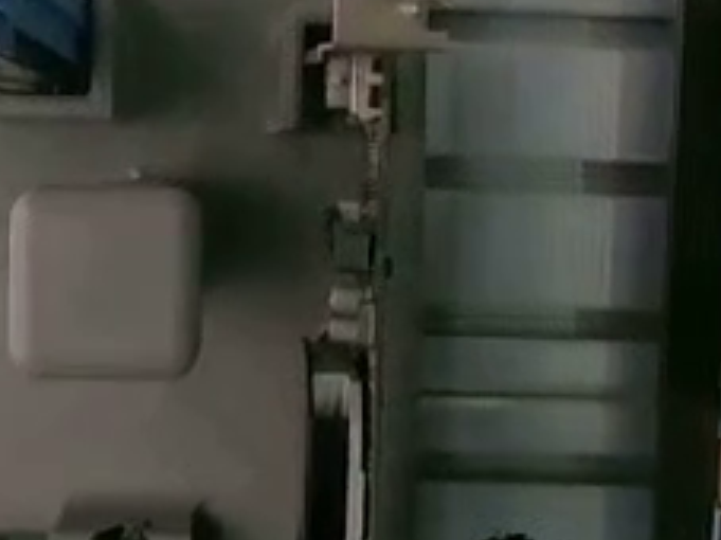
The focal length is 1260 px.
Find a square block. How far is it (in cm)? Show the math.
Position in the image: (109, 262)
Edges: (11, 281), (198, 281)
Span in pixels = 198 − 11 = 187 px
Real span ≈ 2.9 cm
Depth = focal length × real span / span in pixels = 1260 × 2.9 / 187 = 19.5 cm
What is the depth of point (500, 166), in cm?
33.7
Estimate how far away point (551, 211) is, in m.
0.34
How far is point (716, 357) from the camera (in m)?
0.32
